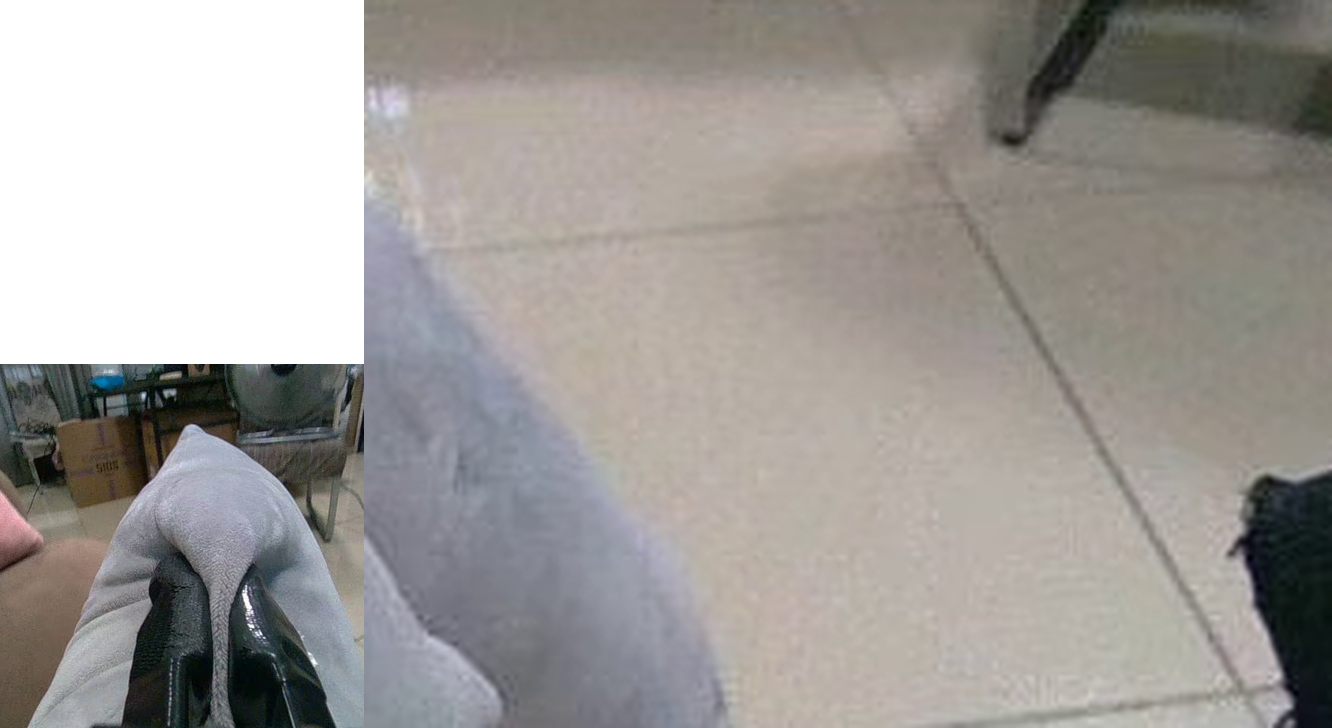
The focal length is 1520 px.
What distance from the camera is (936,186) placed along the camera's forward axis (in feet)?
4.285

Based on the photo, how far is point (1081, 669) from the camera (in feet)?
2.864

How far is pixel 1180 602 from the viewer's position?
91.7 centimetres

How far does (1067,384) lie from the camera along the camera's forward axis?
3.549ft

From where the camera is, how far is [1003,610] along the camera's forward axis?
2.974 feet

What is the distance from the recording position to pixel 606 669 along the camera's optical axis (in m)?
0.601

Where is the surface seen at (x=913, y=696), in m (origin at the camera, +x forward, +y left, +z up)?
(0.850, -0.034, -0.182)

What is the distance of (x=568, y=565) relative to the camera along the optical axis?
1.925 ft

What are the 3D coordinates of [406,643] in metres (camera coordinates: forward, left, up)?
(0.404, 0.120, -0.076)

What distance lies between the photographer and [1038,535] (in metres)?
0.957

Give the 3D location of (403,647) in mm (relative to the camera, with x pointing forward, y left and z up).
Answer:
(400, 119, -76)

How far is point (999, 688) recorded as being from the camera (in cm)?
85.9
